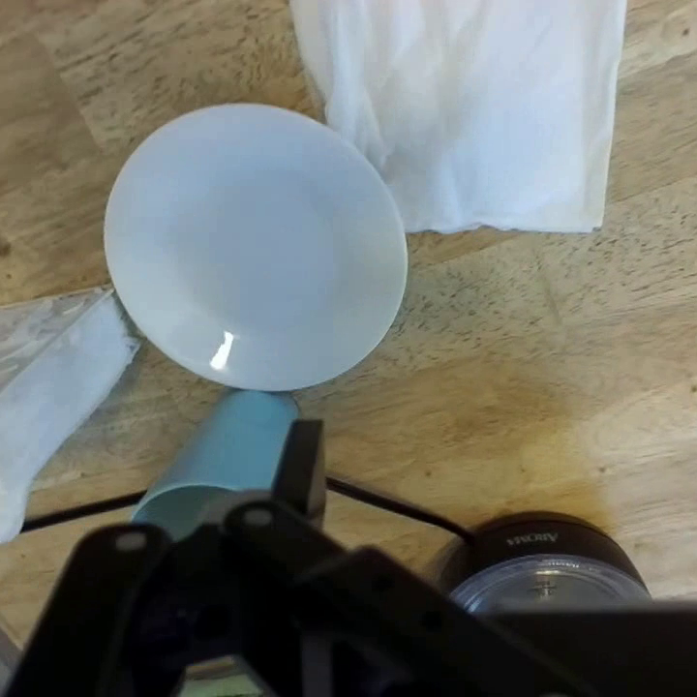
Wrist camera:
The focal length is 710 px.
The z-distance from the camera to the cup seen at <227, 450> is 35.9 cm.
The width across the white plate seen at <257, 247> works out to 16.7 cm.
